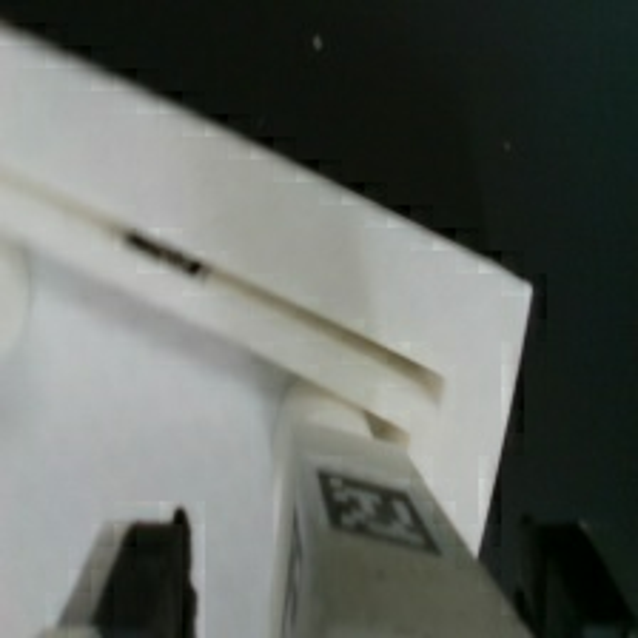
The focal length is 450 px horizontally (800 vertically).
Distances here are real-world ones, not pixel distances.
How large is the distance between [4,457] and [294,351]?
99mm

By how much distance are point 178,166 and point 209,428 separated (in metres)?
0.054

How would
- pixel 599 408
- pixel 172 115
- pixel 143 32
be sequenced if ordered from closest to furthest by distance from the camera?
pixel 172 115 → pixel 143 32 → pixel 599 408

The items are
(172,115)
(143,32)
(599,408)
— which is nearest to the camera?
(172,115)

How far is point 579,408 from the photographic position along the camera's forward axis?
0.517 ft

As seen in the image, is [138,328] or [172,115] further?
[138,328]

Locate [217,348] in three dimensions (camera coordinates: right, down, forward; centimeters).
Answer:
(-3.4, 0.6, 14.3)

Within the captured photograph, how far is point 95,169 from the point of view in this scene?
4.37 inches

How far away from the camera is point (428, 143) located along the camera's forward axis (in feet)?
0.470

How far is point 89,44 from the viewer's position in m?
0.134

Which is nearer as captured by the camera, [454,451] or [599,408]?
[454,451]

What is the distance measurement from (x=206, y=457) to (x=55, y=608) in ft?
0.193

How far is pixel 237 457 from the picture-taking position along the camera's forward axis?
148 mm

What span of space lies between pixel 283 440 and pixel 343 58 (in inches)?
2.70

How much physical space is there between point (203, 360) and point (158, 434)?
0.067 feet

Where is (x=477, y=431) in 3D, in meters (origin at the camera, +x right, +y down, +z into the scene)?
(0.043, 0.018, 0.125)

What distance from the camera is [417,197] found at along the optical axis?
14.5 cm

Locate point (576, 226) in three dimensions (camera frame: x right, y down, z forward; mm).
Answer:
(84, -16, 149)

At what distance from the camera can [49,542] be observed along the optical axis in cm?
14.8

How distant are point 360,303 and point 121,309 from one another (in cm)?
7.6

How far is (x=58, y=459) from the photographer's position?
0.145 meters

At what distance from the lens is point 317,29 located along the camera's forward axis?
137mm
